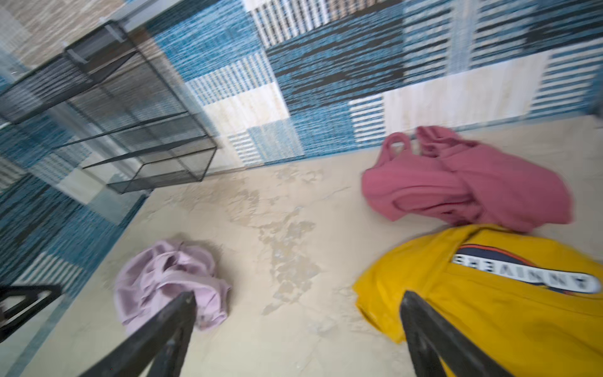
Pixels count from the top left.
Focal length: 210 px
Question: The cloth near (x=183, y=261), left of the hand or right of it?
Answer: Left.

Question: How far across, left or right, is the yellow shirt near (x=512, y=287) from the jaws?
Answer: 24 centimeters to the right.

Question: If the gripper moves 20 centimeters in the direction it points, is it still short of the yellow shirt, or not? Return a boolean.
Answer: False

